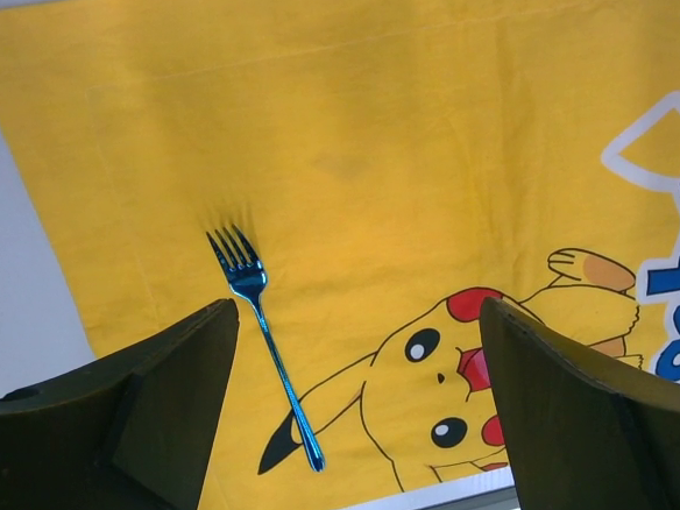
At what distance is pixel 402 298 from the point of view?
1.012 feet

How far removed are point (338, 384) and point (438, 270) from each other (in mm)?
109

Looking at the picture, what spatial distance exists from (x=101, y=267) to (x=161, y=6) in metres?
0.150

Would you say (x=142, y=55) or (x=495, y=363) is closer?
(x=495, y=363)

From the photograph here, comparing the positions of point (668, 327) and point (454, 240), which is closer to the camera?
point (454, 240)

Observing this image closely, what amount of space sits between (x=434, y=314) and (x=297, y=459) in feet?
0.507

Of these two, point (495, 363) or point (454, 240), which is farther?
point (454, 240)

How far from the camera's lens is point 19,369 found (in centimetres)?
29.4

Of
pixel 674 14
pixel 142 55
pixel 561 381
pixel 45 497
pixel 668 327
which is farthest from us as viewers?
pixel 668 327

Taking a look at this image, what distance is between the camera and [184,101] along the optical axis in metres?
0.247

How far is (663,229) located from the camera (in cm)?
31.4

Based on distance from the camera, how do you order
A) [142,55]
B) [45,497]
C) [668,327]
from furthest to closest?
[668,327] → [142,55] → [45,497]

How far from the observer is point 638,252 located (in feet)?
1.045

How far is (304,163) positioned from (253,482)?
0.248 m

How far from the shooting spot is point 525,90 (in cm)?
26.6

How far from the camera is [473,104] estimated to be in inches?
10.45

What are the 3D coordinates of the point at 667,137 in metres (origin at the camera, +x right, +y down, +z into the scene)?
(0.216, -0.077, 0.289)

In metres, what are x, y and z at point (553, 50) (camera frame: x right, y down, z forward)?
(0.126, -0.120, 0.259)

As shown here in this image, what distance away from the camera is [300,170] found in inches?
10.56

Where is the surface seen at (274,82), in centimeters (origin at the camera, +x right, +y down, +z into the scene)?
(-3.6, -9.5, 24.8)

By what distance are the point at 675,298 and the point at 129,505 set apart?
1.277ft

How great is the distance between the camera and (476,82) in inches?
10.28

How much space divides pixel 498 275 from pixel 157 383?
263mm
